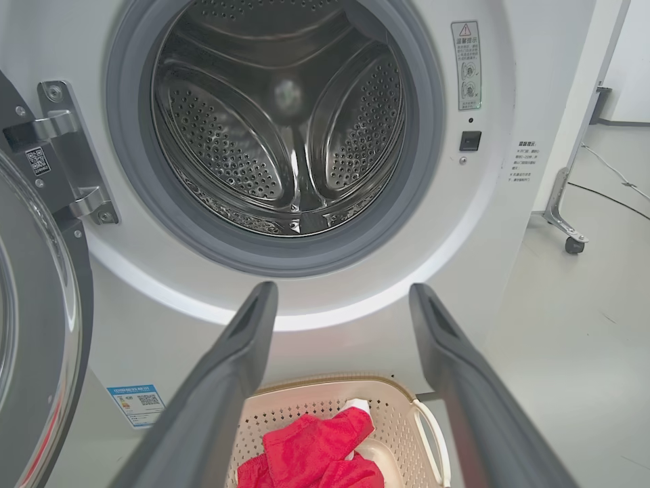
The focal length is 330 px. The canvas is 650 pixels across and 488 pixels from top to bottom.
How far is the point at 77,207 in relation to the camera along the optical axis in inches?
12.54

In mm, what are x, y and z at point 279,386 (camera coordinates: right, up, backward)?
(-63, -200, -457)

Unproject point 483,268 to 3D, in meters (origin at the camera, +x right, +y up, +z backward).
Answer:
(0.209, -0.033, -0.422)

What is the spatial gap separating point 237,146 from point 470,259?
517 millimetres

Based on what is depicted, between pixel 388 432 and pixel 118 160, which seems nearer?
pixel 118 160

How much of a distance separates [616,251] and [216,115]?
1266 millimetres

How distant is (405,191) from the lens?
375mm

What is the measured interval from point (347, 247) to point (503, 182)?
0.633ft

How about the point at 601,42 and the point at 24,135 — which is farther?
the point at 601,42

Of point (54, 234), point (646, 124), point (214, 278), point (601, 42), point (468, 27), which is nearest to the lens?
point (54, 234)

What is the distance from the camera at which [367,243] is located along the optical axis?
0.40 m

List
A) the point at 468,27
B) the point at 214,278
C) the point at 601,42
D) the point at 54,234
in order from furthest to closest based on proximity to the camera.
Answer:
the point at 601,42 → the point at 214,278 → the point at 468,27 → the point at 54,234

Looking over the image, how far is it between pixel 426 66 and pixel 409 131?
0.215 feet

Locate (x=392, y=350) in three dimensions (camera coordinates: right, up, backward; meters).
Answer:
(0.101, -0.160, -0.483)

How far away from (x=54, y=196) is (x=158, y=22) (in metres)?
0.17

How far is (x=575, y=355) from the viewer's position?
656 millimetres

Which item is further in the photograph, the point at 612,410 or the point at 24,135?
the point at 612,410

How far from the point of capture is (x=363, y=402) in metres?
0.46

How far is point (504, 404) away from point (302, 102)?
0.66 metres

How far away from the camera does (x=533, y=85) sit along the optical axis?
31.1 cm

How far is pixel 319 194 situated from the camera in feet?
2.45

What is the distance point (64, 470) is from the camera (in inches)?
19.73

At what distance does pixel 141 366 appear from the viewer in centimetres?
45.2
